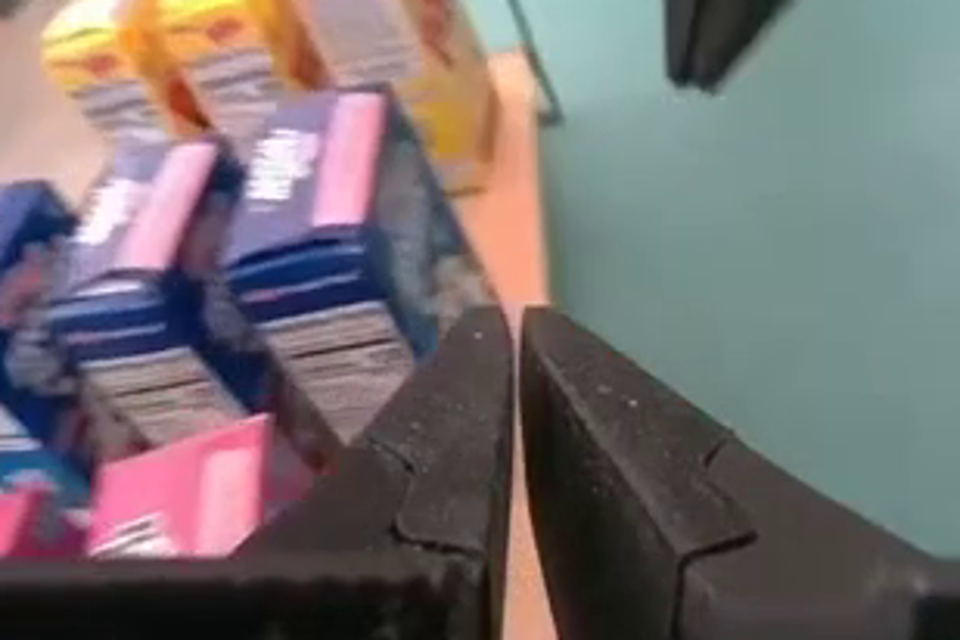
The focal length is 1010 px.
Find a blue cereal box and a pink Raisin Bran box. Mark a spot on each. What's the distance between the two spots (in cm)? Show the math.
Blue cereal box: pixel (355, 271), depth ≈ 25.8 cm
Pink Raisin Bran box: pixel (187, 495), depth ≈ 20.7 cm
Gap across the image ≈ 5.2 cm
Depth gap = 25.8 - 20.7 = 5.1 cm
Straight-line distance = sqrt(gap across the image^2 + depth gap^2) = sqrt(5.2^2 + 5.1^2) = 7.3 cm
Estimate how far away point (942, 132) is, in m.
0.422
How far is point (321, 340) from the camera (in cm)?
27.6
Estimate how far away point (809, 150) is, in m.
0.441
